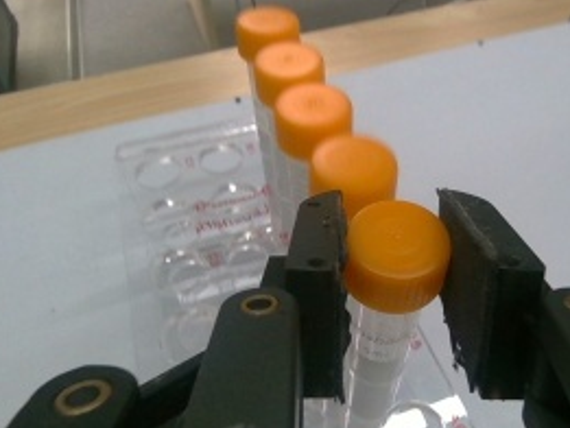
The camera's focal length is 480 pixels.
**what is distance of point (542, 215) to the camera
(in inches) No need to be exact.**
The depth is 10 in.

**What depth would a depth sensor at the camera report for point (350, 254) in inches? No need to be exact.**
Depth: 3 in.

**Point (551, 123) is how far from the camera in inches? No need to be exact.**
12 in, roughly.

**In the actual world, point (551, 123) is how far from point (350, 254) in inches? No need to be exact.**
roughly 11 in

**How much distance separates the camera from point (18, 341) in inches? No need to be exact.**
Around 9 in.

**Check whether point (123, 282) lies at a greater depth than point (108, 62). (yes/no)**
no

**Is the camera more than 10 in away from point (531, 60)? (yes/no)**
yes

